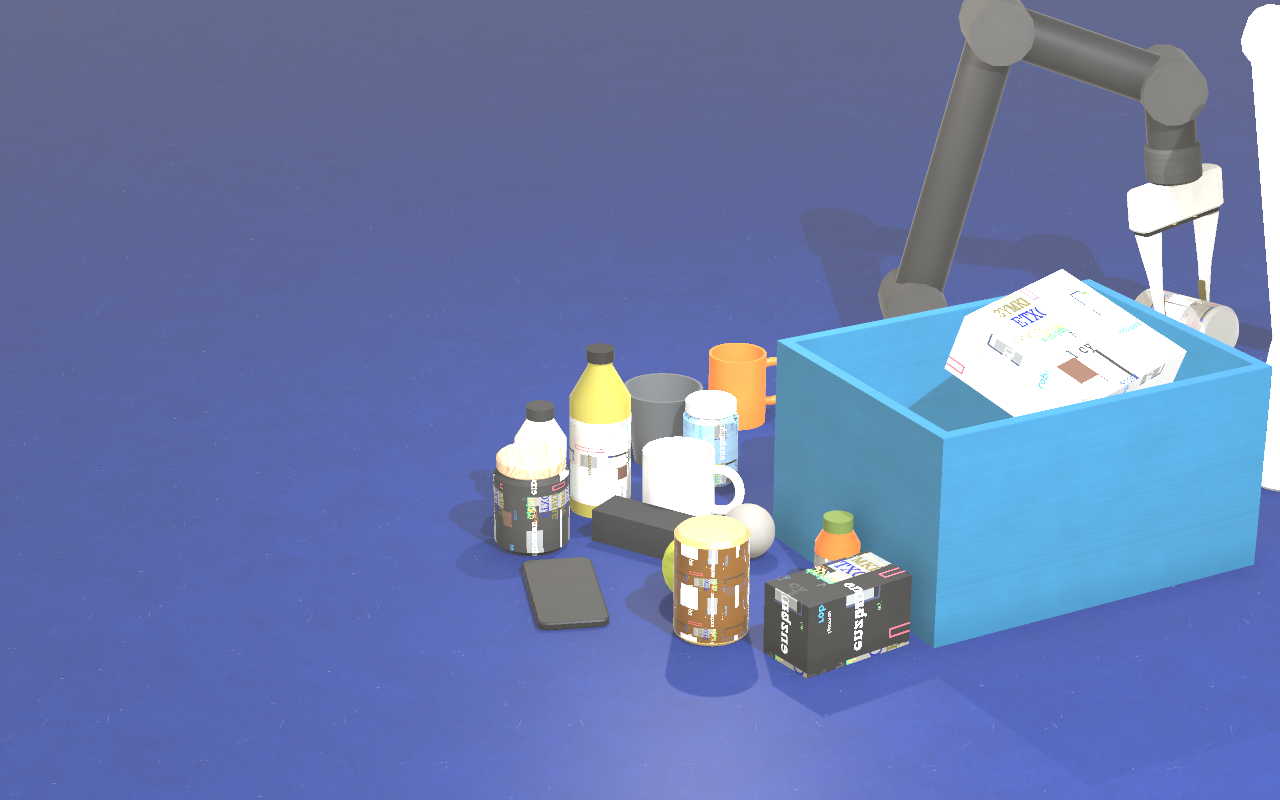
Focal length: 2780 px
> depth of the spot at pixel <334, 53>
4.78 m.
> Measure how far the mug seen at <685, 476> and the box seen at <1058, 348> are from each other.
0.42 m.
> Which one is closer to the lens, the spot at pixel <1215, 269> or the spot at pixel <1165, 126>, in this image?
The spot at pixel <1165, 126>.
> The mug seen at <685, 476> is how far from the camera?
2.92 m.
> What's the depth of the box seen at <1058, 348> in this frame?
2.78 m.
